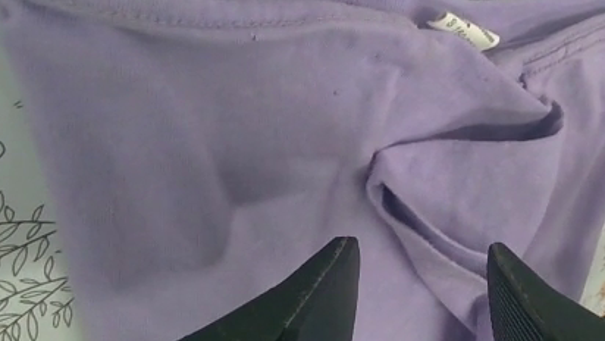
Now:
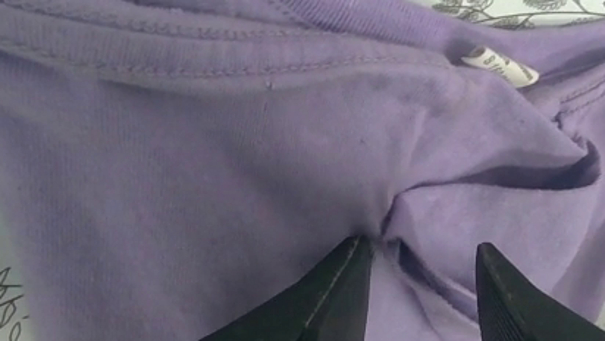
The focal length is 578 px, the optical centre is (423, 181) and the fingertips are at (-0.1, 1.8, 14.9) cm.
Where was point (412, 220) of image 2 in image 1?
[393, 174]
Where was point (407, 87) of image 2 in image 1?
[376, 45]
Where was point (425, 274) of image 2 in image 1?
[409, 216]
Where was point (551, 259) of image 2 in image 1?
[524, 210]
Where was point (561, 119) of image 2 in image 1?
[525, 80]
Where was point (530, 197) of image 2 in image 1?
[498, 149]
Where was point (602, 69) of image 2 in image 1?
[561, 35]
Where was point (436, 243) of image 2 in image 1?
[418, 196]
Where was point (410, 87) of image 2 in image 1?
[378, 45]
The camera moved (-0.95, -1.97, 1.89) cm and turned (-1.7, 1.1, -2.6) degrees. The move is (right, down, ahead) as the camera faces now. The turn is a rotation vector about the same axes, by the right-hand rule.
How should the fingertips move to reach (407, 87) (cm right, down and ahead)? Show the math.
Same point in image 1: (376, 45)
Lens distortion: small
Without the rotation = (376, 45) rotated by (1.7, -1.1, 2.6) degrees = (371, 24)
Disparity in y = 24 - 87 = -63 px
Pixels from centre = 24 - 181 = -157 px
Depth = (focal length * move down - pixels from centre * move ahead) / disparity = (578 * (-1.97) - (-157) * 1.89) / (-63) = (-1138.66 - (-296.73)) / (-63) = -841.93 / (-63) = 13.4 cm
Right of the camera = (x - centre x) * depth / focal length = (407 - 423) * 13.4 / 578 = -0.4 cm
Down from the camera = (y - centre y) * depth / focal length = (87 - 181) * 13.4 / 578 = -2.2 cm
From the fingertips = (right, down, depth) - fingertips = (-0.4, -2.2, 13.4) - (-0.1, 1.8, 14.9) = (-0.3, -4.0, -1.5) cm
Between the fingers? no
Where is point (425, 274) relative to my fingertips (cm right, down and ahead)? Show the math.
Same point in image 1: (409, 216)
Lens distortion: small
Without the rotation = (409, 216) rotated by (1.7, -1.1, 2.6) degrees = (397, 198)
Disparity in y = 198 - 274 = -76 px
Pixels from centre = 198 - 181 = 17 px
Depth = (focal length * move down - pixels from centre * move ahead) / disparity = (578 * (-1.97) - 17 * 1.89) / (-76) = (-1138.66 - 32.13) / (-76) = -1170.79 / (-76) = 15.4 cm
Right of the camera = (x - centre x) * depth / focal length = (425 - 423) * 15.4 / 578 = 0.1 cm
Down from the camera = (y - centre y) * depth / focal length = (274 - 181) * 15.4 / 578 = 2.5 cm
From the fingertips = (right, down, depth) - fingertips = (0.1, 2.5, 15.4) - (-0.1, 1.8, 14.9) = (0.2, 0.7, 0.5) cm
Between the fingers? yes
